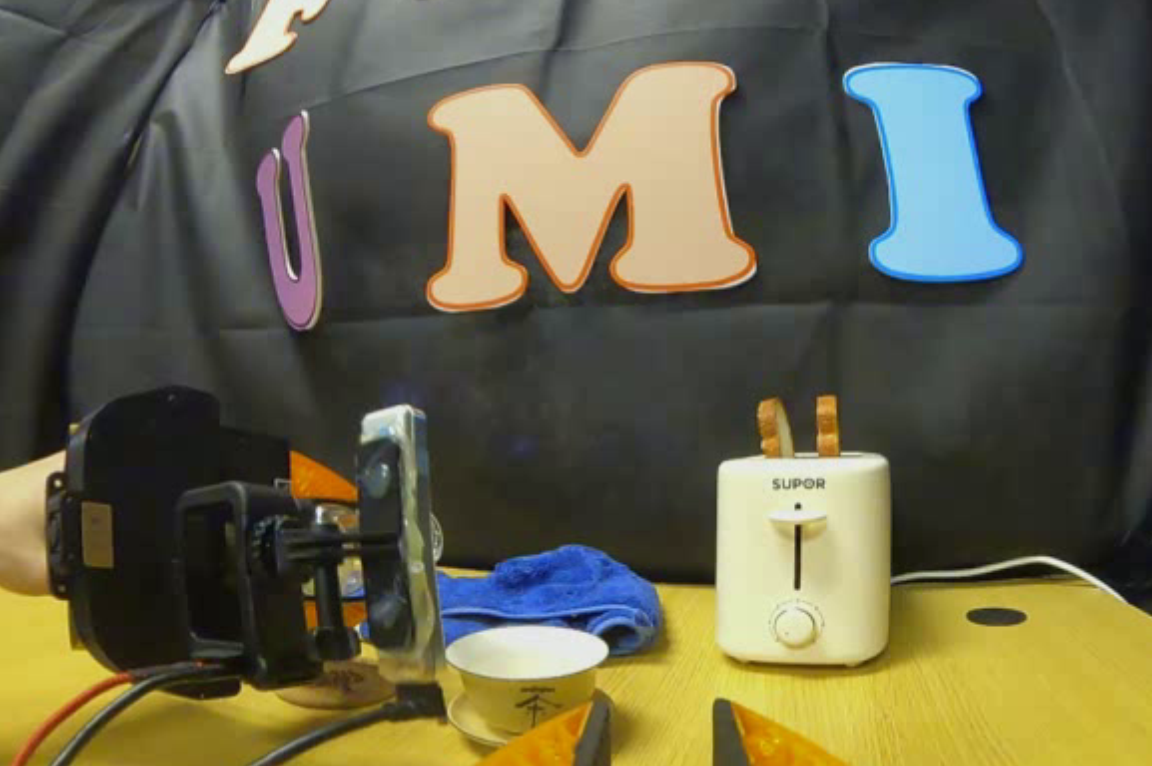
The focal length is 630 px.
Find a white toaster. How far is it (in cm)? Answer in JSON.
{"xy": [803, 505], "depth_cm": 41.8}
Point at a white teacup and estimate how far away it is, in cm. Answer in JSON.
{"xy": [530, 665], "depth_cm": 31.1}
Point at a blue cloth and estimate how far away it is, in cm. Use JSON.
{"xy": [564, 585], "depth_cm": 52.9}
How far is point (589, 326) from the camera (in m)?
0.681
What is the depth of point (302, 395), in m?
0.786
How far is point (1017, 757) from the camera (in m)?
0.256
